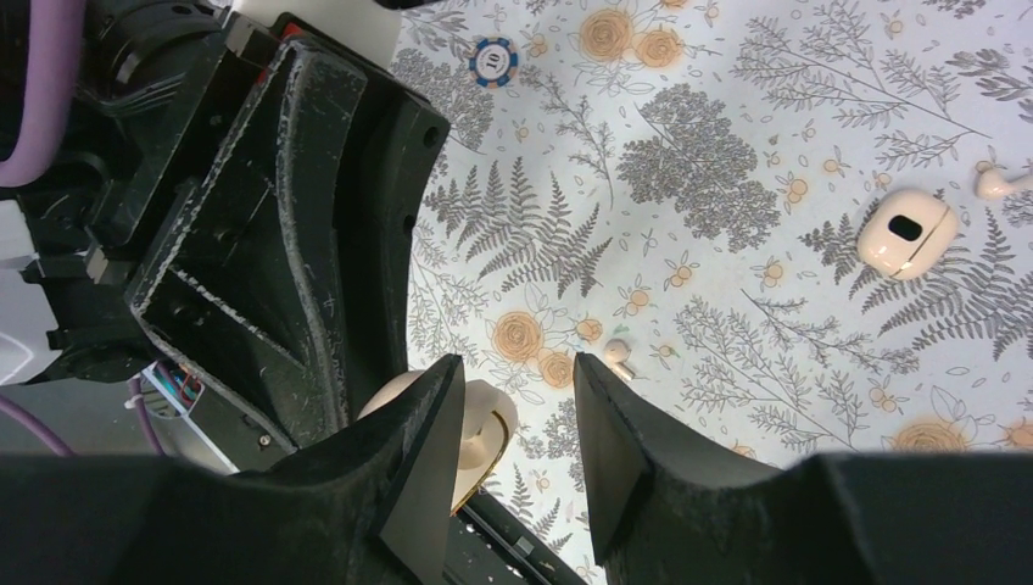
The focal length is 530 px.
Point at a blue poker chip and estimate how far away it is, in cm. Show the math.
Position in the image: (492, 61)
Edge pixels: (493, 38), (493, 88)
Size in the image = 88 - 38 = 50 px
Physical size ≈ 4.0 cm
Distance from the camera = focal length · physical size / size in the image = 530 · 4.0 / 50 = 42.4 cm
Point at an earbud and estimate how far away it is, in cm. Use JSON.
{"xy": [995, 188], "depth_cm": 32.7}
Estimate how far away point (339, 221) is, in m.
0.183
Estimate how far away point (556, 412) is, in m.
0.410
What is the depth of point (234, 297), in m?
0.158
